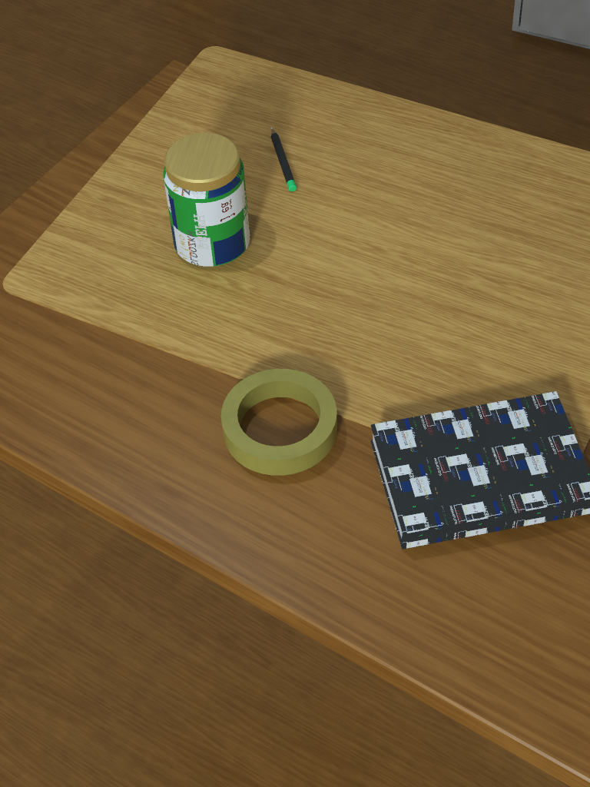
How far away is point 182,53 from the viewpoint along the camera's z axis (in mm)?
2995

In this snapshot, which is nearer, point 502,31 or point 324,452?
point 324,452

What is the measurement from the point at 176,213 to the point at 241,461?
0.28 meters

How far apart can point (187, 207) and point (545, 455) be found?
0.42 meters

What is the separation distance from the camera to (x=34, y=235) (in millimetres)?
1417

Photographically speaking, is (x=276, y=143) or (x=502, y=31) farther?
(x=502, y=31)

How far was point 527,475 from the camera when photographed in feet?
3.82

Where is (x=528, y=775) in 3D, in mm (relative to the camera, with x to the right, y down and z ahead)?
(333, 546, 1905)

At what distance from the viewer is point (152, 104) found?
154.8 centimetres

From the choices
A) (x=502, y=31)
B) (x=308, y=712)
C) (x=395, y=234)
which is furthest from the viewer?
(x=502, y=31)

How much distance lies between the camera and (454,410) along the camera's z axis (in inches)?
47.78

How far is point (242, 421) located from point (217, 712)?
86.5cm

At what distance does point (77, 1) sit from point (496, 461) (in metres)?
2.30

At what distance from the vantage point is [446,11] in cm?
305.4

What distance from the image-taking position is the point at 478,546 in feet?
3.78

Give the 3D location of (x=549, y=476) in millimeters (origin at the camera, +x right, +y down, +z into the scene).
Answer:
(222, 73, 1164)

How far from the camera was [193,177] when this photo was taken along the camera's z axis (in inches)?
50.63
